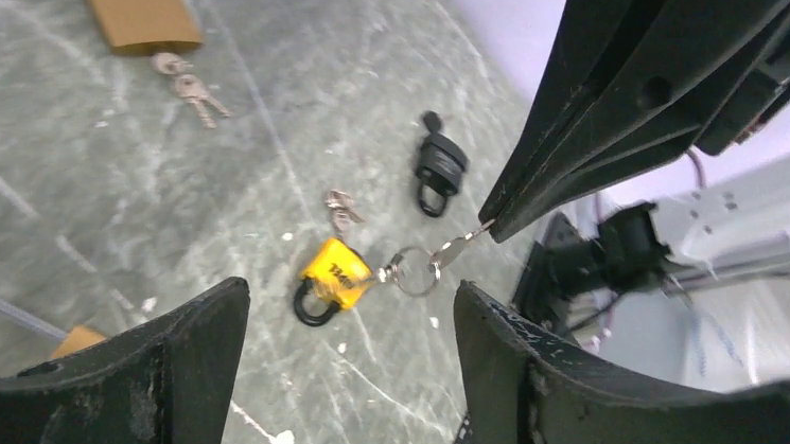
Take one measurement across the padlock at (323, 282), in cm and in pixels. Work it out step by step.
Physical size ≈ 4.6 cm
Opposite edges: (304, 268), (353, 305)
Apparent size = √((353 − 304)² + (305 − 268)²) = 61 px
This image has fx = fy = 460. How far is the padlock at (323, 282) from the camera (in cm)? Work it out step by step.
Distance from the camera = focal length × physical size / apparent size = 460 × 4.6 / 61 = 34.7 cm
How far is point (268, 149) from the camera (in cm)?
37.1
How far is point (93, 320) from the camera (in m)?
0.257
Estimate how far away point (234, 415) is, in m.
0.287
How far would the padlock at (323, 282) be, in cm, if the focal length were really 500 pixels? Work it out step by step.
Distance from the camera = focal length × physical size / apparent size = 500 × 4.6 / 61 = 37.7 cm
